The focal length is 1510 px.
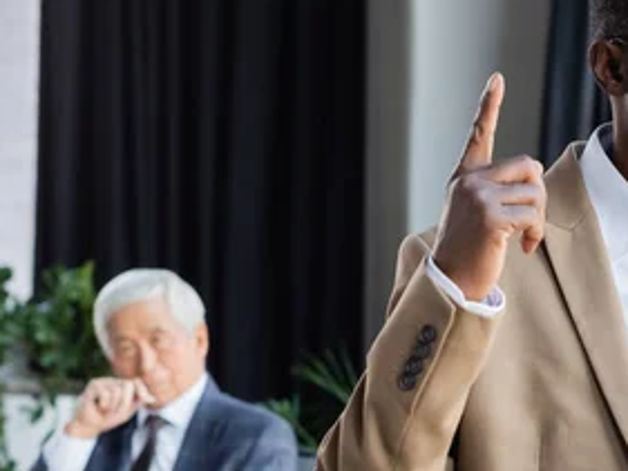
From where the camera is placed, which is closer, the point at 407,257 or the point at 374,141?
the point at 407,257

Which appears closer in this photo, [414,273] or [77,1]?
[414,273]

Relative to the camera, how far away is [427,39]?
3.94m

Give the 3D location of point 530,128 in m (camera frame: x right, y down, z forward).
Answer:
(0.55, -0.27, 3.83)

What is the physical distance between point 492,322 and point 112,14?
149 inches

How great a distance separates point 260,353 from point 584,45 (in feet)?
6.49

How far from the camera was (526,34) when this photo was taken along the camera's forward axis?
3845 mm

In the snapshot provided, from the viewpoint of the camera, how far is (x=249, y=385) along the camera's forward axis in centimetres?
480

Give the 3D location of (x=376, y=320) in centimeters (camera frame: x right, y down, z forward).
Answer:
(19, 25, 447)

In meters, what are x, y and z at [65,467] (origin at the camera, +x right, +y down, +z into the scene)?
(-0.46, 0.43, 2.82)

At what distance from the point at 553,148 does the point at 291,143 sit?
1732mm

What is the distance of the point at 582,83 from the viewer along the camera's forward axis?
3.15m

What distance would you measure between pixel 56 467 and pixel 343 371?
1969mm

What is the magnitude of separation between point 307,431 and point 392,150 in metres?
1.00

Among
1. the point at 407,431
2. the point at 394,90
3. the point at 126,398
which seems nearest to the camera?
the point at 407,431

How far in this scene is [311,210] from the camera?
4832mm

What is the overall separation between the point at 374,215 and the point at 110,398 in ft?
5.87

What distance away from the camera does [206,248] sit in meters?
4.81

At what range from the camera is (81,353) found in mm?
4445

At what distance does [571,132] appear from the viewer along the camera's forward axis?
3.18 meters

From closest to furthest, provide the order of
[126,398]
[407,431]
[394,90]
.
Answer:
[407,431] < [126,398] < [394,90]

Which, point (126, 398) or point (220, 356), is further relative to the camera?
point (220, 356)

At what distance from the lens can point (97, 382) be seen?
9.40 ft
